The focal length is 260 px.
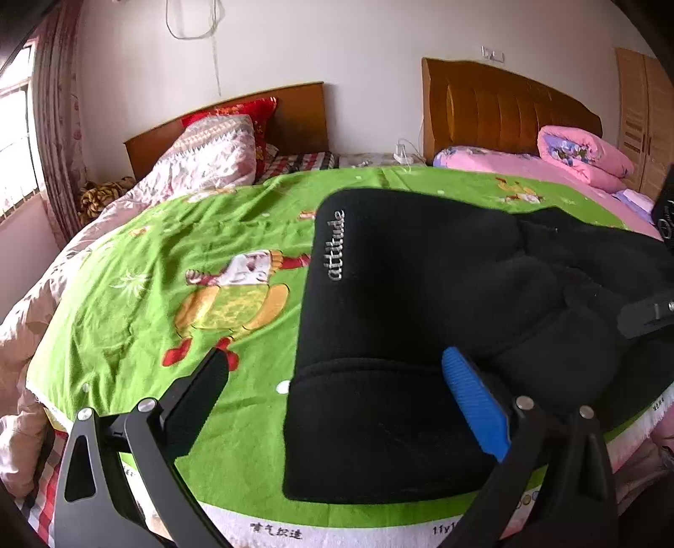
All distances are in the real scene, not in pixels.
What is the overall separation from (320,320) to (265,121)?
1.508m

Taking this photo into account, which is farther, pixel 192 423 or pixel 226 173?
pixel 226 173

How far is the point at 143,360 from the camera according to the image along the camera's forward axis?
167mm

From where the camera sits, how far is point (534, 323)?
0.351ft

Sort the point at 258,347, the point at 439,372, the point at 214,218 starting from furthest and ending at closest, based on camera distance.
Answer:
1. the point at 214,218
2. the point at 258,347
3. the point at 439,372

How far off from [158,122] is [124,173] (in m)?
0.523

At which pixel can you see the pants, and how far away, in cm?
(421, 295), 12.7 cm

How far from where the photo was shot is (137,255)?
10.47 inches

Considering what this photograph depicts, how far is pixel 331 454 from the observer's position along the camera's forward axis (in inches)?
2.78

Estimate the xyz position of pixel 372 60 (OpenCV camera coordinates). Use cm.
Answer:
(21.4, -129.6, 113.9)

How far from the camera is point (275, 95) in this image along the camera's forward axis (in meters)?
1.245

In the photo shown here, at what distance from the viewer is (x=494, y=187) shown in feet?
1.362

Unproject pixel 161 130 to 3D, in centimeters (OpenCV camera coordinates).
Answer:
(-120.8, -101.3, 127.4)

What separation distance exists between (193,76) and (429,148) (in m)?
1.609

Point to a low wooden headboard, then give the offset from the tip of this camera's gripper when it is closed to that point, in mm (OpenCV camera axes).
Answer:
[300, 118], offset (-214, -993, 1213)

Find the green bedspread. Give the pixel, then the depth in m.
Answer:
(169, 253), 0.268 m

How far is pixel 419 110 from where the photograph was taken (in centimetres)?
132.9

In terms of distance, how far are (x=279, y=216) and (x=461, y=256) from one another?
0.262 meters

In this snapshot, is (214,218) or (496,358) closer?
(496,358)

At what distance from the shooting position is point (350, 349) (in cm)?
9.9
